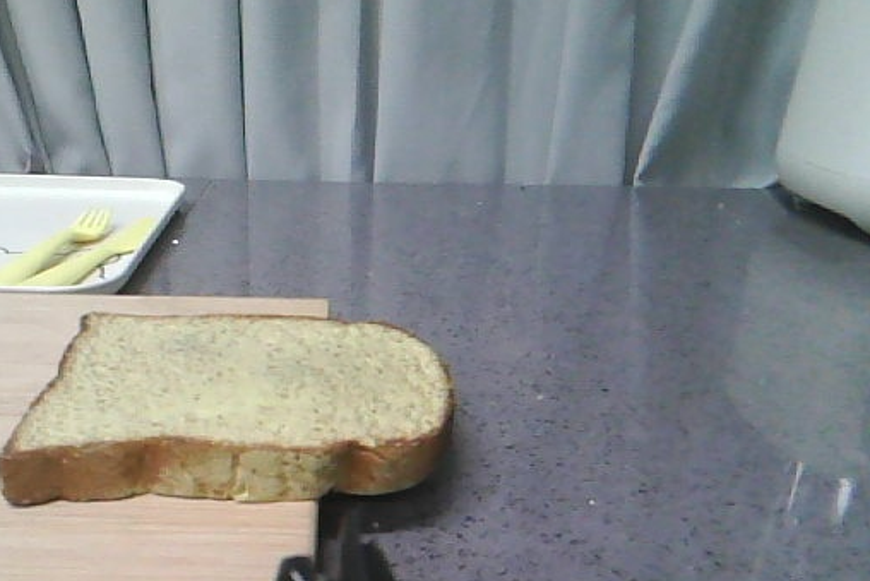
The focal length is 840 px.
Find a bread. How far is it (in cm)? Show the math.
Location: (242, 407)
Opposite edges: (28, 410), (453, 403)
Span in the image = sqrt((453 - 28)**2 + (410 - 403)**2) = 425 px
True span ~ 13.9 cm
Depth = focal length * true span / span in the image = 840 * 13.9 / 425 = 27.5 cm
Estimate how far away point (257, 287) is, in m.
0.484
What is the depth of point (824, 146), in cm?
58.8
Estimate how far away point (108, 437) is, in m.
0.255
